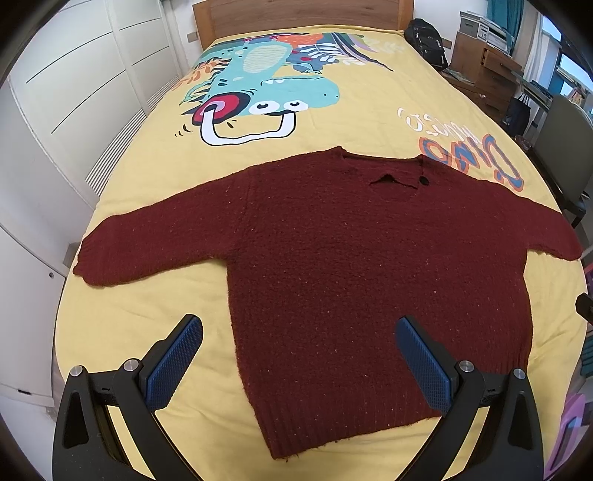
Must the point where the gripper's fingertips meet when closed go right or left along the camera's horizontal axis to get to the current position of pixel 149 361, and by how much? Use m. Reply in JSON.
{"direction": "left", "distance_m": 0.057}

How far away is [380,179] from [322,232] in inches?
5.97

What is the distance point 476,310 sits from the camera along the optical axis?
25.1cm

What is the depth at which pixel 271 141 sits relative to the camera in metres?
0.45

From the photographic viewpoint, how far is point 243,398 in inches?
9.37

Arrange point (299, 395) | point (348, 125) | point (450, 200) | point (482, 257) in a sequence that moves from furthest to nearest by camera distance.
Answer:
point (348, 125)
point (450, 200)
point (482, 257)
point (299, 395)

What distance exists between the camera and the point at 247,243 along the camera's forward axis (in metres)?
0.32

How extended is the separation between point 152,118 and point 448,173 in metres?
0.96

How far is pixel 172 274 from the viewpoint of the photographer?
31.9 centimetres

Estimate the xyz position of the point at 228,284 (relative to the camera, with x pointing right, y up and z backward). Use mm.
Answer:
(-95, -48, -299)

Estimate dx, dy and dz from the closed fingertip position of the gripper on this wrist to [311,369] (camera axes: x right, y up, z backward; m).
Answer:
(0.016, -0.108, -0.114)

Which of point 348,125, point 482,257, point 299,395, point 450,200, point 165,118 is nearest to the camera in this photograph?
point 299,395

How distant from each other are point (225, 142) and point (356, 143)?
290mm

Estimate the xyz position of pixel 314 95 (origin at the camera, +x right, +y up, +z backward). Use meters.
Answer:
(0.047, 0.455, -0.563)

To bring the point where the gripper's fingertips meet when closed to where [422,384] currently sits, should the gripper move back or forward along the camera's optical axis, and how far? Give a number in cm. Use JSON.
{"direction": "back", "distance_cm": 5.8}

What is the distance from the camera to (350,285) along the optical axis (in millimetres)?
289

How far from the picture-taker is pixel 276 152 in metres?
0.43

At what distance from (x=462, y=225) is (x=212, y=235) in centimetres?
41.1

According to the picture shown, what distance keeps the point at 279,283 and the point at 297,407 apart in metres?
0.16

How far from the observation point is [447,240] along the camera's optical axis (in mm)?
306

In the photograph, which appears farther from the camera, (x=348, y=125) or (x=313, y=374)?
(x=348, y=125)

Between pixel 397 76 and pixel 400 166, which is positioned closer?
pixel 400 166

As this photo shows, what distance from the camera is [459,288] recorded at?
270 mm

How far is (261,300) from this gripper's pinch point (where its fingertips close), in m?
0.17

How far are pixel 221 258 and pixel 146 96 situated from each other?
4.676 feet

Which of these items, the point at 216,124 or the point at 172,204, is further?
the point at 216,124

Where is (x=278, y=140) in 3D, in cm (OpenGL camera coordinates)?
(-4.2, 23.4, -44.9)
